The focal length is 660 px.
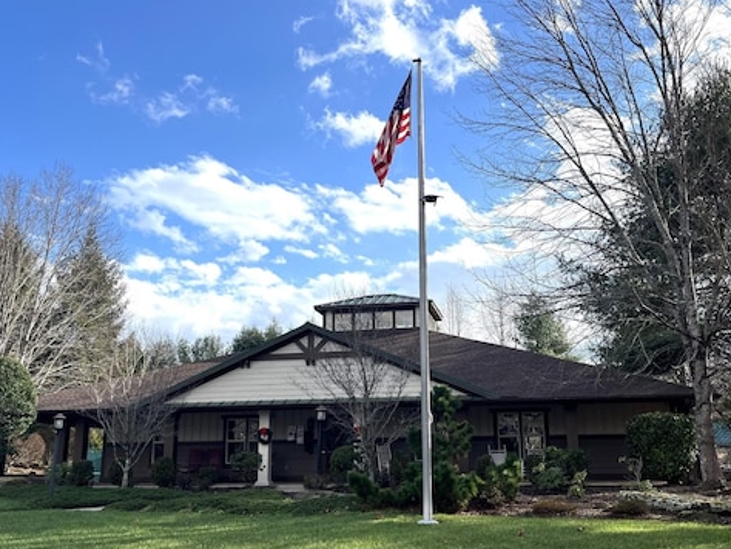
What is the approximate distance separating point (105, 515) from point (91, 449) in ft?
71.6

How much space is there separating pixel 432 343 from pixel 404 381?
6.71 m

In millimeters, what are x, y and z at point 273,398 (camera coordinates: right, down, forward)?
(-2806, 3823, 20229)

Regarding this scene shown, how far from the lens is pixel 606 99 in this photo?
1679cm

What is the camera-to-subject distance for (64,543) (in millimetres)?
9250

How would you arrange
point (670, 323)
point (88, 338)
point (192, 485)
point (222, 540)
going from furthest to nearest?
point (88, 338) > point (192, 485) > point (670, 323) > point (222, 540)

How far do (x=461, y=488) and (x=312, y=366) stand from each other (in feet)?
30.5

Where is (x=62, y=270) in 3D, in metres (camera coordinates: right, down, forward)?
(-14.39, -0.16, 31.80)

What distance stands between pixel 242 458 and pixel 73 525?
27.7ft

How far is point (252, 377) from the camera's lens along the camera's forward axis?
20.9 metres

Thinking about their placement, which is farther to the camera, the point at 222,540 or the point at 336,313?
the point at 336,313

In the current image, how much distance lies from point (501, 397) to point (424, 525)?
8.53m

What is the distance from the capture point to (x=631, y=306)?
15794 millimetres

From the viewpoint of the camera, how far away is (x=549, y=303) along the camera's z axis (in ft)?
54.1

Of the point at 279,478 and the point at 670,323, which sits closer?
the point at 670,323

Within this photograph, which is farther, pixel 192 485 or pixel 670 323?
pixel 192 485

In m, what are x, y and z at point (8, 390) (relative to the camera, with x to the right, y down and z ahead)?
(-11.17, 3.66, 20.91)

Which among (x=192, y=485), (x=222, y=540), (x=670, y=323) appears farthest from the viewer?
(x=192, y=485)

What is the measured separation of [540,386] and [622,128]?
737 cm

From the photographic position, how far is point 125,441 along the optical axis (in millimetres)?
18955

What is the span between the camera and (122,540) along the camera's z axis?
937 centimetres

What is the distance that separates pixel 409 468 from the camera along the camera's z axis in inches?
479

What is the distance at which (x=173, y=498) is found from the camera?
15.5 meters
